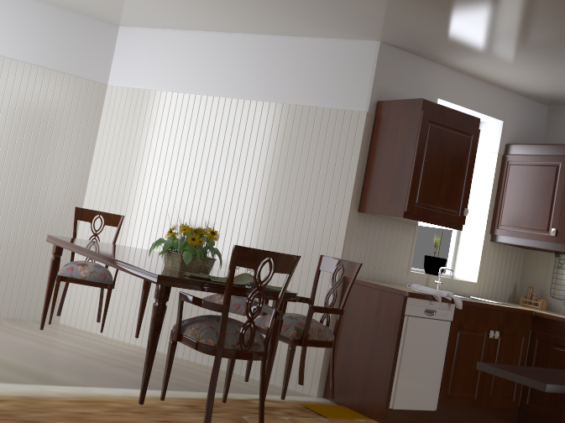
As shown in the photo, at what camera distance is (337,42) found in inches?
206

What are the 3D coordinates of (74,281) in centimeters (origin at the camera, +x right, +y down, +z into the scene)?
(-131, 44, 464)

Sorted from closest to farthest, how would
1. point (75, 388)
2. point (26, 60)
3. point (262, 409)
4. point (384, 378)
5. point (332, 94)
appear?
point (262, 409)
point (75, 388)
point (384, 378)
point (332, 94)
point (26, 60)

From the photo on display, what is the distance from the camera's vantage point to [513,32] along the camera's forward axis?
175 inches

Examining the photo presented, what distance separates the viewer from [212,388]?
121 inches

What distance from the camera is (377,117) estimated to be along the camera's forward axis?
16.7 feet

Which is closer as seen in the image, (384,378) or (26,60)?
(384,378)

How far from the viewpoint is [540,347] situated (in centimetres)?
524

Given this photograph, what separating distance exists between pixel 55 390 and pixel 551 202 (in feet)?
12.0

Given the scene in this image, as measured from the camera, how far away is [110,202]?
19.1 feet

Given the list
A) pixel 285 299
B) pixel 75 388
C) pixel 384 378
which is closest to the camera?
pixel 285 299

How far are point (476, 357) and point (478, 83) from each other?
2.06 m

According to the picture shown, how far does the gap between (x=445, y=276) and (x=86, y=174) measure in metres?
2.98

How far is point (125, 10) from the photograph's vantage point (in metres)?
5.44

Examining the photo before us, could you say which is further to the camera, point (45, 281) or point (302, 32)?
point (45, 281)

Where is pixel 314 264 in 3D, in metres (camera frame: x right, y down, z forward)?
(0.22, 0.36, 5.12)

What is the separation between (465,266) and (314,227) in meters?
1.49

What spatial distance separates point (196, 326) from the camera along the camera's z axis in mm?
3218

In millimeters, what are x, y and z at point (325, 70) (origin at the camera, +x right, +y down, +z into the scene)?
(303, -998, 5237)

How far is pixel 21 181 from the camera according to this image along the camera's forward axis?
18.4 feet

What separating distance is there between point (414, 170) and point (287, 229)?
39.6 inches

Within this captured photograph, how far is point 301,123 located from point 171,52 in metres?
1.28

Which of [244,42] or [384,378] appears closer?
[384,378]
